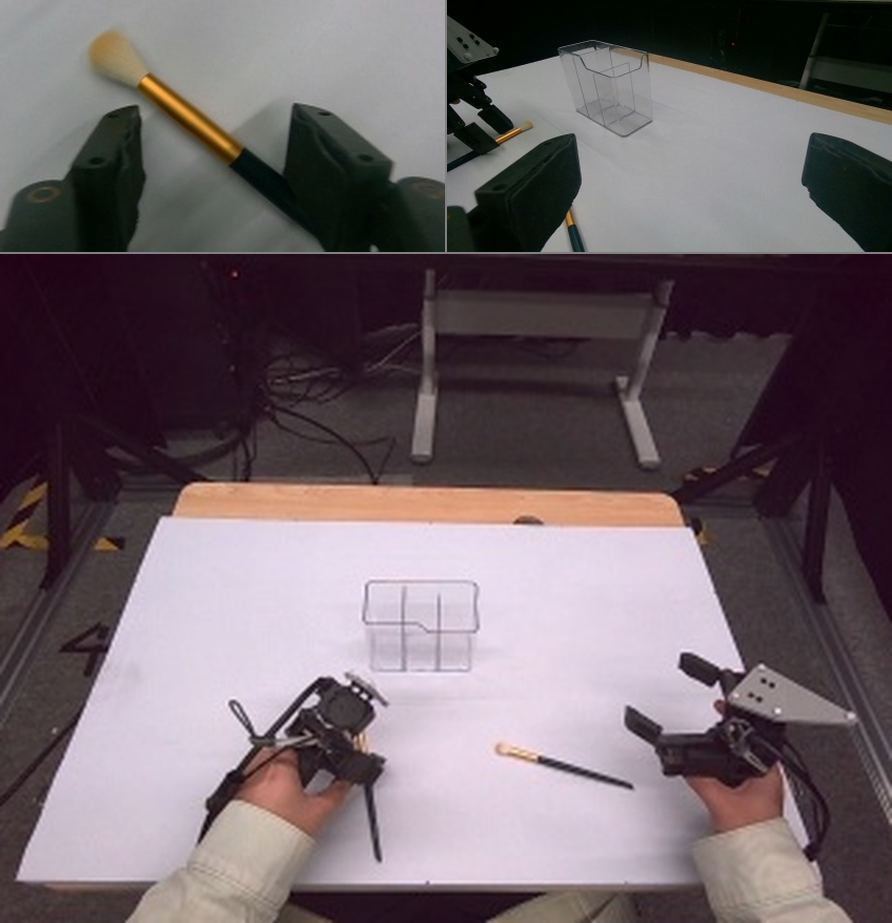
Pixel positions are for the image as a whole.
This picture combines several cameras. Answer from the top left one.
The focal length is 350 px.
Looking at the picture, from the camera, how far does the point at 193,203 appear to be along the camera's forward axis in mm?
104

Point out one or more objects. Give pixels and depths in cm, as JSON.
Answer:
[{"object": "makeup brush", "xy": [188, 116], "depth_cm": 10.4}]

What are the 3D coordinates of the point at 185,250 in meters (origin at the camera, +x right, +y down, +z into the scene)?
(-0.011, 0.038, 0.103)

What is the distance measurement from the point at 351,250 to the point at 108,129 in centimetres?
6.3

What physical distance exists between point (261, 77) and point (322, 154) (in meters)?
0.04

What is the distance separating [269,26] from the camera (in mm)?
112

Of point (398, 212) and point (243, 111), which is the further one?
point (243, 111)

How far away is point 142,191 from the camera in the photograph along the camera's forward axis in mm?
100

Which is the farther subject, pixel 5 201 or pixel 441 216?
pixel 5 201

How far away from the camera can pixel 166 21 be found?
4.25 inches

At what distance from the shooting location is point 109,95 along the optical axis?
10.4cm

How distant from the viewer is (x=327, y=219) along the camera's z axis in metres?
0.08

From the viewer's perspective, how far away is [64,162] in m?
0.10

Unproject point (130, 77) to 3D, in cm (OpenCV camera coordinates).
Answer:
(-2.8, -1.4, 10.4)

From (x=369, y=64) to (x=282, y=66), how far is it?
2.8cm

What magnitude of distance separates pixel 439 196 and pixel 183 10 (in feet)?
0.27

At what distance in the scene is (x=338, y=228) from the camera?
0.08 m
